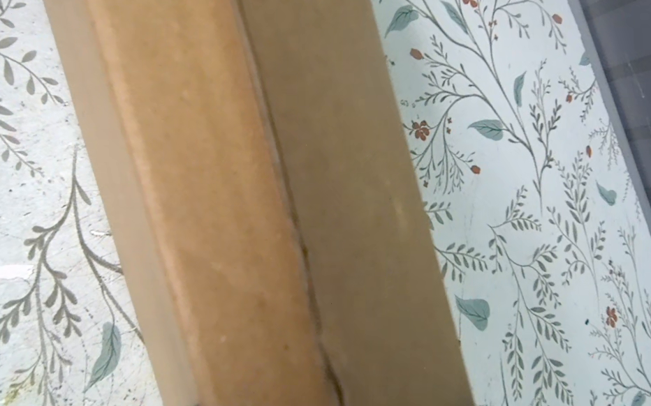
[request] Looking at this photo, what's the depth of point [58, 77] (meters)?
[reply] around 0.214 meters
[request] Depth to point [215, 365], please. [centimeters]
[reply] around 7.8 centimeters
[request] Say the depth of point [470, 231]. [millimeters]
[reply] around 316 millimeters
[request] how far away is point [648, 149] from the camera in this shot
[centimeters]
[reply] around 42.0 centimeters
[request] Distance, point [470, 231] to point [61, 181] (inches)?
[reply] around 9.4 inches
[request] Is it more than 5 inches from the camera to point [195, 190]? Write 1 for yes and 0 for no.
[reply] 0
